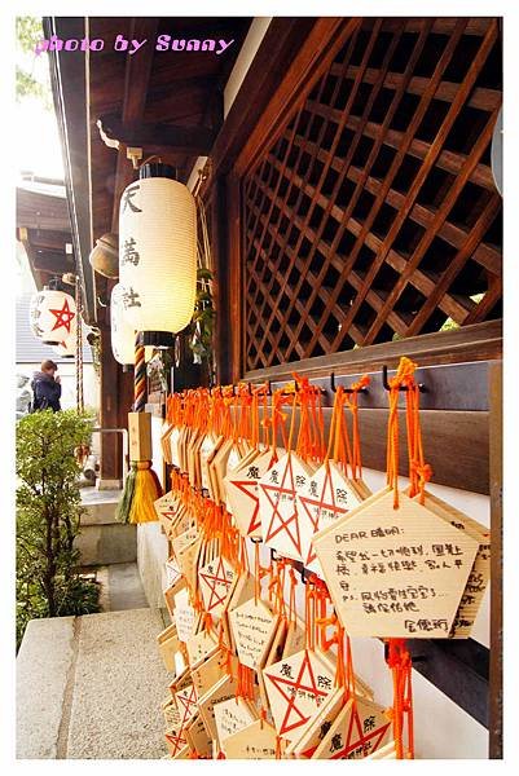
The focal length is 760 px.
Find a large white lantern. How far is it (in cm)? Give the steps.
Pixel: (158, 254)
Edge pixels: (155, 164), (159, 345)
Apparent span = sqrt((159 - 155)^2 + (345 - 164)^2) = 181 px
True span: about 53.7 cm
Depth = focal length * true span / apparent span = 760 * 53.7 / 181 = 225.5 cm
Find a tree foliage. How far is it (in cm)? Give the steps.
Pixel: (49, 516)
Edge pixels: (49, 410), (49, 614)
Apparent span = 614 - 410 = 204 px
True span: about 121.6 cm
Depth = focal length * true span / apparent span = 760 * 121.6 / 204 = 453.0 cm
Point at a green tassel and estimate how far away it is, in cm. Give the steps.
Pixel: (127, 497)
Edge pixels: (121, 521), (135, 464)
Apparent span = sqrt((135 - 121)^2 + (521 - 464)^2) = 59 px
True span: about 20.9 cm
Depth = focal length * true span / apparent span = 760 * 20.9 / 59 = 269.2 cm
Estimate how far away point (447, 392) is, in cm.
113.6
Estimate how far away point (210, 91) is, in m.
2.475
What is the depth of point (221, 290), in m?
2.524
